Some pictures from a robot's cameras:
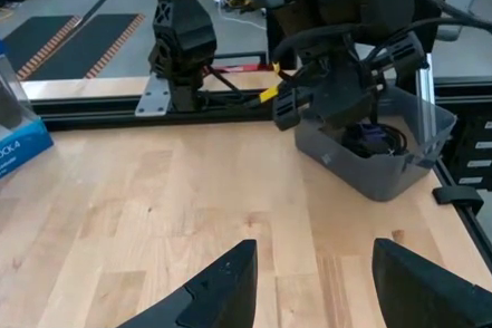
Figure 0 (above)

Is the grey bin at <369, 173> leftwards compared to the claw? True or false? false
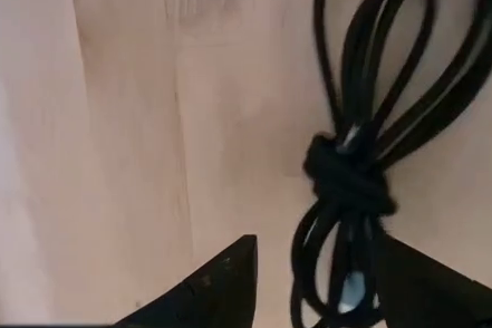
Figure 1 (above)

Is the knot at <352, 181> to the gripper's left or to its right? right
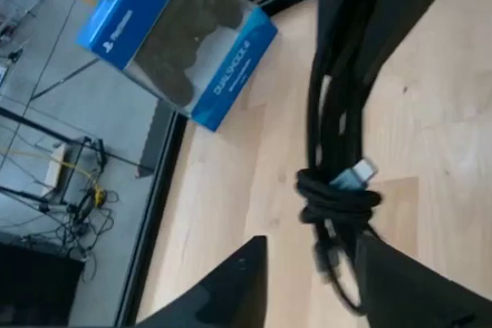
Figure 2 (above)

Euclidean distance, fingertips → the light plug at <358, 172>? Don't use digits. five centimetres
